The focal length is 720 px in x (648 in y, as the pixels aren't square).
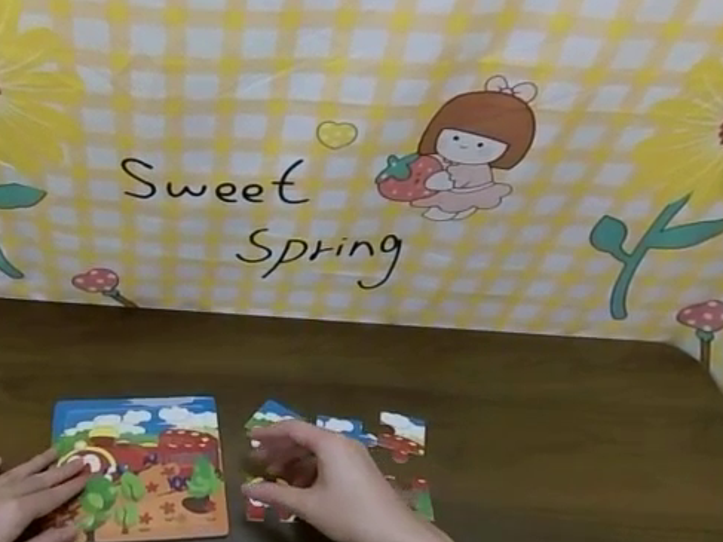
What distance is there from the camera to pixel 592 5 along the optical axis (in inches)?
21.32

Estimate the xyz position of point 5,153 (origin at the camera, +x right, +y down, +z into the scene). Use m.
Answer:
(-0.297, -0.110, 0.563)

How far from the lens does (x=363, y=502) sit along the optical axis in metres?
0.51

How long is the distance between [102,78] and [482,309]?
1.554 ft

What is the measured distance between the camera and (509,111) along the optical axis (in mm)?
601

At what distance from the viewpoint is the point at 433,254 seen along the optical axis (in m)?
0.73

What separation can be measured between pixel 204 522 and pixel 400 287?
32.0 centimetres

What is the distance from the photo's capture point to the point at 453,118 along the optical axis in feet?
1.98

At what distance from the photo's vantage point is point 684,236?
748mm

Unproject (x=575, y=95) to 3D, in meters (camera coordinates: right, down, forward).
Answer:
(0.161, -0.152, 0.596)

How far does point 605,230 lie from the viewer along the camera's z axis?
722 mm

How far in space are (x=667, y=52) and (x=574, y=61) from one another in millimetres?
64

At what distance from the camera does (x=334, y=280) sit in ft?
2.43

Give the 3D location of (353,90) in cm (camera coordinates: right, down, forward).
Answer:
(-0.7, -15.3, 55.7)

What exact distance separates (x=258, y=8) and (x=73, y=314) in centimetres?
43.3

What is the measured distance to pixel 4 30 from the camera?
1.534ft
